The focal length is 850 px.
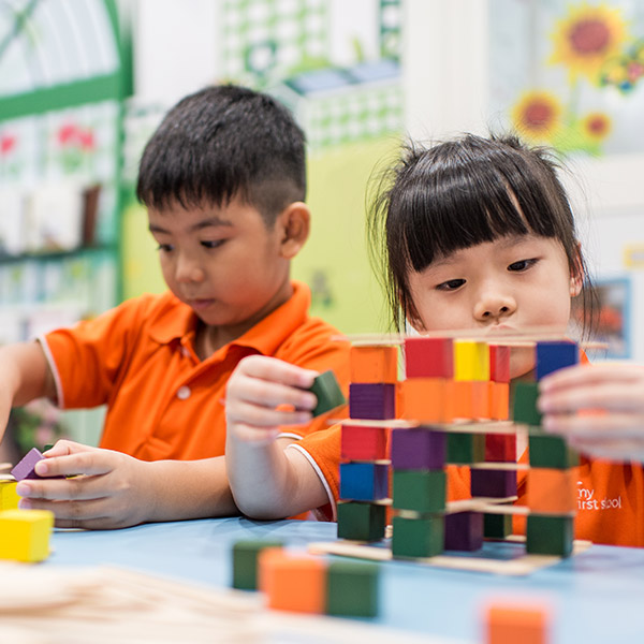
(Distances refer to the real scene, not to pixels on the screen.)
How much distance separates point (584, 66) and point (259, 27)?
0.75 meters

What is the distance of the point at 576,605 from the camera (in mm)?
481

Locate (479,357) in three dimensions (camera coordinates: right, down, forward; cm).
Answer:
(12, 3, 65)

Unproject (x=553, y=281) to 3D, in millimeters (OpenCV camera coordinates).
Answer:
(239, -42, 877)

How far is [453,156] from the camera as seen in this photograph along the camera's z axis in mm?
949

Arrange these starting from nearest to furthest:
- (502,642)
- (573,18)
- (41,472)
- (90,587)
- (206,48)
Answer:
(502,642) < (90,587) < (41,472) < (573,18) < (206,48)

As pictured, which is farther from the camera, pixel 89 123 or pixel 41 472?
pixel 89 123

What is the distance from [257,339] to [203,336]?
0.50 ft

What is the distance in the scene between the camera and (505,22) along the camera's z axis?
5.63 feet

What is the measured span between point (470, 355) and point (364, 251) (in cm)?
115

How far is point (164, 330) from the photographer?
1309 millimetres

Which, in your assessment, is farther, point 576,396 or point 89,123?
point 89,123

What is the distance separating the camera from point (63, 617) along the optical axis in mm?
432

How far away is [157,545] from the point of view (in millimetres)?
689

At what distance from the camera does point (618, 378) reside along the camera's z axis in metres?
0.54

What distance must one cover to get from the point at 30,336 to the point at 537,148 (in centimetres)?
152

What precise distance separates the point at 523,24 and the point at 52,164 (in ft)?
3.99

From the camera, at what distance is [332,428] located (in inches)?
37.4

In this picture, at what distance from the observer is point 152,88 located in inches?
81.3

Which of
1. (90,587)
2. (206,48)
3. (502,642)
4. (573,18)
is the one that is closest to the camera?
(502,642)

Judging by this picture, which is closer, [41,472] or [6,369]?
[41,472]

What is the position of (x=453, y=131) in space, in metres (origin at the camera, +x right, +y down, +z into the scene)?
(0.26, -0.38, 1.69)

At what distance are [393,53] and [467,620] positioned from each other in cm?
151
